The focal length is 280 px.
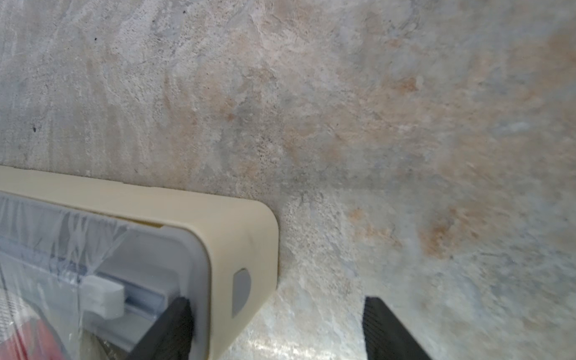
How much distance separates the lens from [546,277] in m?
0.11

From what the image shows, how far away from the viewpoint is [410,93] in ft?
0.41

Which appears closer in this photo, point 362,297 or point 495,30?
point 495,30

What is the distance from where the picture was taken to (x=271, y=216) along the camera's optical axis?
0.15 m

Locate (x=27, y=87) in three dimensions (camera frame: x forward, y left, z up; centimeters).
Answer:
(24.3, 23.4, 7.8)

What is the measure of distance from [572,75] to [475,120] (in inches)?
1.34

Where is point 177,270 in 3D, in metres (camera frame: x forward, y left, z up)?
(0.102, 0.039, -0.029)

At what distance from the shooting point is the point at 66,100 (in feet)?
0.73

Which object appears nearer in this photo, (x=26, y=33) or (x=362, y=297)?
(x=362, y=297)

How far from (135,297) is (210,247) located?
3.4 centimetres

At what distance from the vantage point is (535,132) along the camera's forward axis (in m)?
0.11

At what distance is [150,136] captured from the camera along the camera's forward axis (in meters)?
0.19

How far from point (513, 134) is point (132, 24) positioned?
230 millimetres

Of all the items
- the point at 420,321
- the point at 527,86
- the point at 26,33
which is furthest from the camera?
the point at 26,33

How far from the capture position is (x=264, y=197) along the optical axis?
158 mm

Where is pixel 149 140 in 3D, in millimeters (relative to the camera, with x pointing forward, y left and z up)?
(189, 95, 26)

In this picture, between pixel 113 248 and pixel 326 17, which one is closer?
pixel 113 248

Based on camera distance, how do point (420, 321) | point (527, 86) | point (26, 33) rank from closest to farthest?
point (527, 86)
point (420, 321)
point (26, 33)

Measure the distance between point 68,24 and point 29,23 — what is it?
2.33 inches

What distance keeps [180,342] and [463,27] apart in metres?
0.15

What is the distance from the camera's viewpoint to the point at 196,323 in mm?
83

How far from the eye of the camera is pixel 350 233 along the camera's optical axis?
14.1 centimetres

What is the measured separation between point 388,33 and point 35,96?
29.1cm
